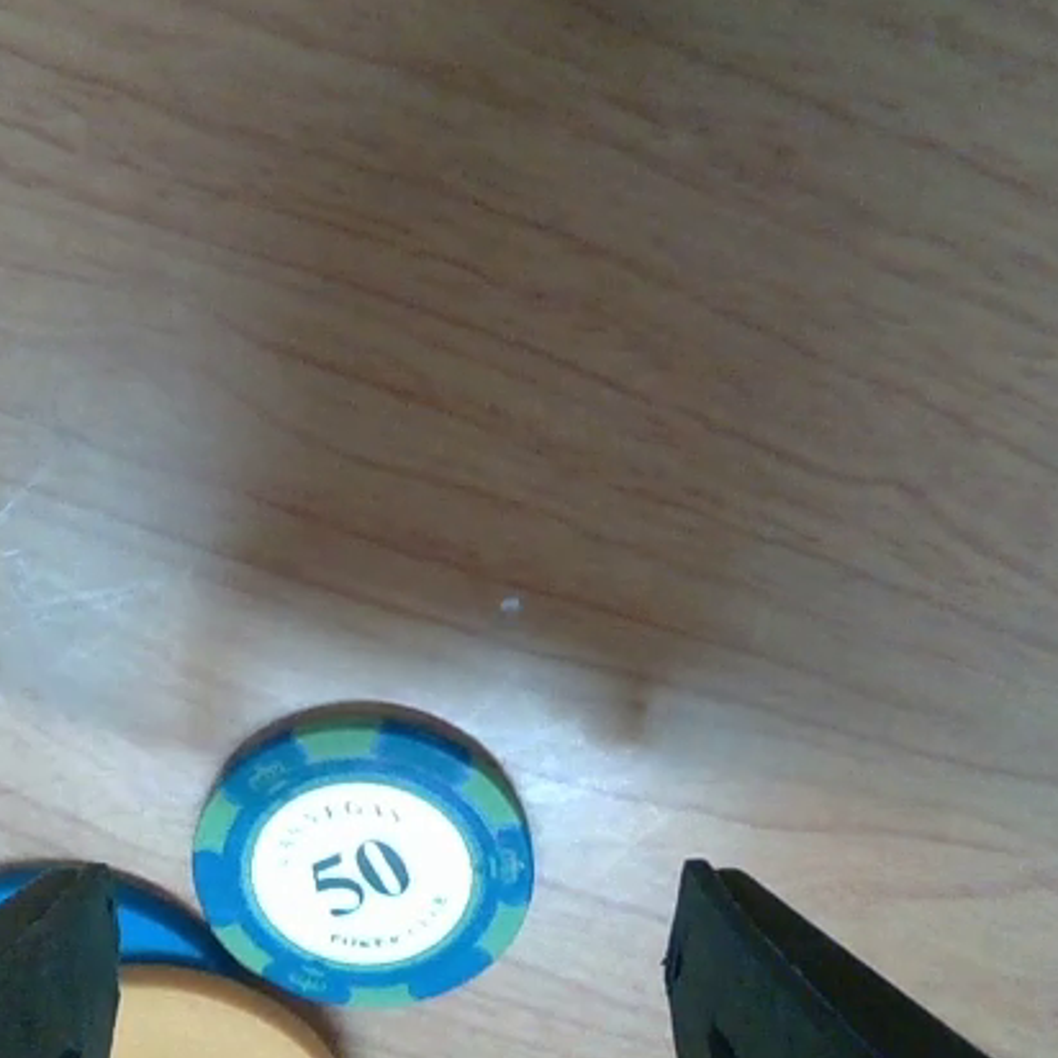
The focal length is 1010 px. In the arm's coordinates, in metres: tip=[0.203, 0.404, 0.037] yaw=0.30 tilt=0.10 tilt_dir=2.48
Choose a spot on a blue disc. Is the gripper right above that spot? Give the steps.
Blue disc: pixel (360, 848)
Where the gripper would land: (403, 807)
Gap right in the picture ≈ -0.005 m
Gap up in the picture ≈ -0.006 m
Picture right, in the arm's axes = (cos(yaw), sin(yaw)) = (cos(0.30), sin(0.30)) = (0.955, 0.296)
Picture up, in the arm's axes = (-sin(yaw), cos(yaw)) = (-0.296, 0.955)
Move = gap right * picture right + gap up * picture up = -0.005 * (0.955, 0.296) + (-0.006) * (-0.296, 0.955) = (-0.003, -0.007) m
New position = tip + move = (0.203, 0.404) + (-0.003, -0.007) = (0.200, 0.397) m
Distance to move = sqrt((-0.003)^2 + (-0.007)^2) = 0.008 m
Lined up (within 0.02 m)? 0.008 < 0.02, so yes
